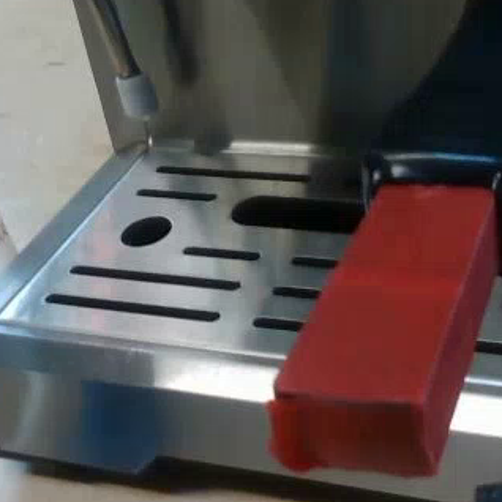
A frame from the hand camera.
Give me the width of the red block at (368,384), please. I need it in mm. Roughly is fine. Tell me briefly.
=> Best guess: 23mm.
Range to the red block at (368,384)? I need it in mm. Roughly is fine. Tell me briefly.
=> The camera is 123mm from the red block at (368,384).
